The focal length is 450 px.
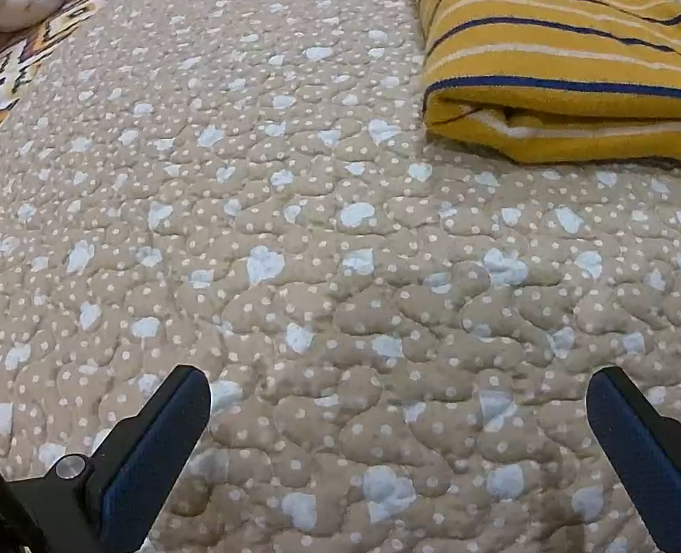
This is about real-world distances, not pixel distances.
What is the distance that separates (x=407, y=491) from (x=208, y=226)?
0.136 meters

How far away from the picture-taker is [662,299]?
0.152 metres

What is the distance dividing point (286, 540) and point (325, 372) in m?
0.060

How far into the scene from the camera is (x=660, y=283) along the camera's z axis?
0.155 meters

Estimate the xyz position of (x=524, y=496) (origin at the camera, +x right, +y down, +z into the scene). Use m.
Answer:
(0.057, 0.074, 0.124)

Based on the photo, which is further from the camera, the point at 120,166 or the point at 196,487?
the point at 120,166

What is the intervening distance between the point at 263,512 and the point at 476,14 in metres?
0.233

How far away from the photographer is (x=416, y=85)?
9.54 inches

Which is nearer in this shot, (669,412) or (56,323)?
(669,412)

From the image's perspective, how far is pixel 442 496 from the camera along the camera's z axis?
12.7 cm

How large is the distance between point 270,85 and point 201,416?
20.9cm

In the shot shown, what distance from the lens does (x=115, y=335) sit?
0.162 metres

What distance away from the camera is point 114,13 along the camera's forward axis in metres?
0.360

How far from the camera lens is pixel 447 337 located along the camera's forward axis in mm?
155

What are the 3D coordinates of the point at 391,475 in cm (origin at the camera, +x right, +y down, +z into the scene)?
(1.5, 6.3, 13.1)

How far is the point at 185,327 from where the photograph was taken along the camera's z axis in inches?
6.51

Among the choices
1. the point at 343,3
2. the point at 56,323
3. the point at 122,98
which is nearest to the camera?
the point at 56,323

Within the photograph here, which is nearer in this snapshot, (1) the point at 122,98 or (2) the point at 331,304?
(2) the point at 331,304

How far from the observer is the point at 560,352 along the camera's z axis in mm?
148

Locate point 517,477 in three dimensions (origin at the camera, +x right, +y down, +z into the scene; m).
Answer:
(0.055, 0.067, 0.128)

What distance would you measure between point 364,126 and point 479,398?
0.151m

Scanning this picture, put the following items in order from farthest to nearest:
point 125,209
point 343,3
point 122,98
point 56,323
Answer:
point 343,3
point 122,98
point 125,209
point 56,323

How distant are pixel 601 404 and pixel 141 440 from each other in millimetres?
107
